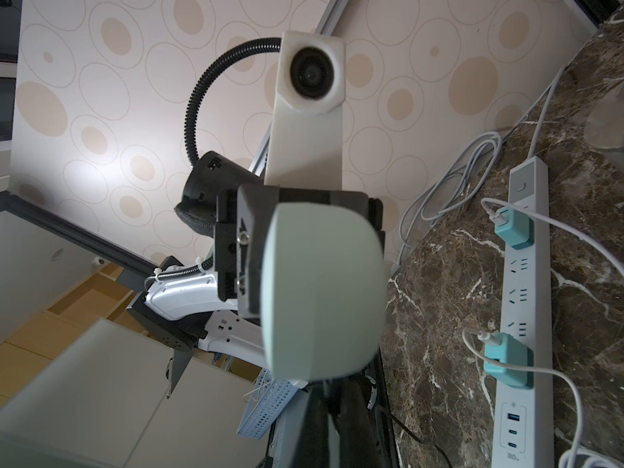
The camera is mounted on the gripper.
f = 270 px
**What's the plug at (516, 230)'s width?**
0.044 meters

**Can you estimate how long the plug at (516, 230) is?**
I'd put the plug at (516, 230) at 0.064 meters.

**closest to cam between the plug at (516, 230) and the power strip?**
The power strip sits closer.

